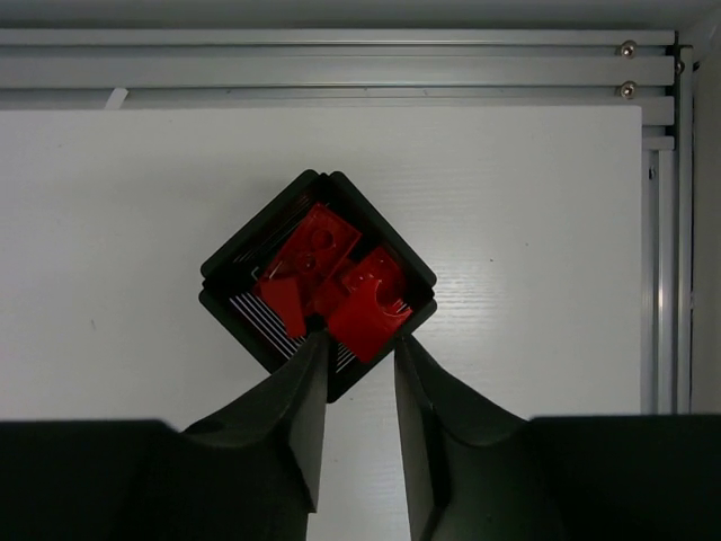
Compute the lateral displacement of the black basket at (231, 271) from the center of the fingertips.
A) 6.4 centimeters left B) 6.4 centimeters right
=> A) 6.4 centimeters left
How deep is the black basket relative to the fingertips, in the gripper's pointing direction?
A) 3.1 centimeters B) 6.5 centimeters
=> B) 6.5 centimeters
